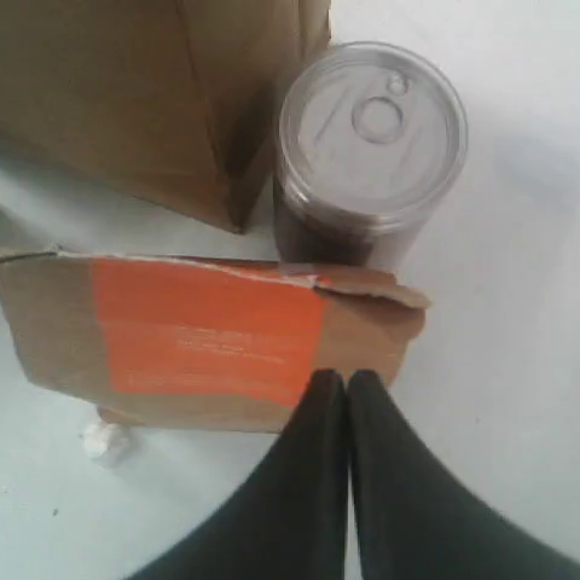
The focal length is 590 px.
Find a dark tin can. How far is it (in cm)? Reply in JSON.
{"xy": [371, 132], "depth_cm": 22.4}
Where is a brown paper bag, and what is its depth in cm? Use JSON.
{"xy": [149, 96], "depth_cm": 21.9}
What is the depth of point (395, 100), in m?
0.227
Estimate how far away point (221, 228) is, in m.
0.331
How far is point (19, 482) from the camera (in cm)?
28.7
